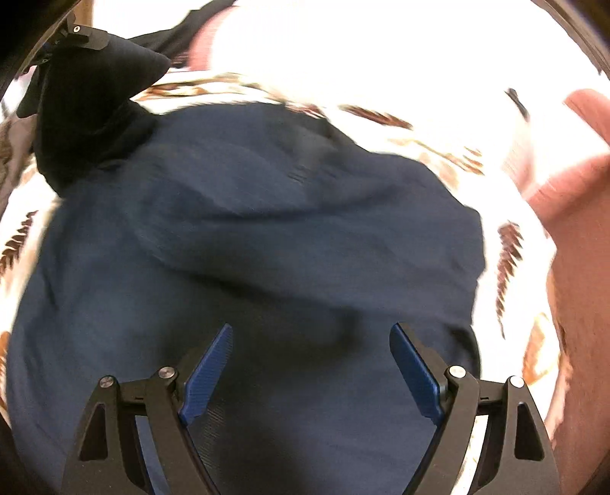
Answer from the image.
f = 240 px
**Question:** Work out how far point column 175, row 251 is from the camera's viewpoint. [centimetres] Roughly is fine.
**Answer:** Roughly 17 centimetres from the viewpoint.

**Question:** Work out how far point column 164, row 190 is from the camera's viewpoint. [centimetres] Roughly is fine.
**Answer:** Roughly 19 centimetres from the viewpoint.

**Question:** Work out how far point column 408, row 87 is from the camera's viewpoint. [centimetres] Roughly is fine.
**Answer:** Roughly 33 centimetres from the viewpoint.

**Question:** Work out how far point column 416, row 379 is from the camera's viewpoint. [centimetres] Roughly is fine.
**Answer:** Roughly 8 centimetres from the viewpoint.

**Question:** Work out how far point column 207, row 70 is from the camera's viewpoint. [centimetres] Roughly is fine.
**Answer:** Roughly 36 centimetres from the viewpoint.

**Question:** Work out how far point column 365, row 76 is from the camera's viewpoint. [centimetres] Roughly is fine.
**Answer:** Roughly 33 centimetres from the viewpoint.

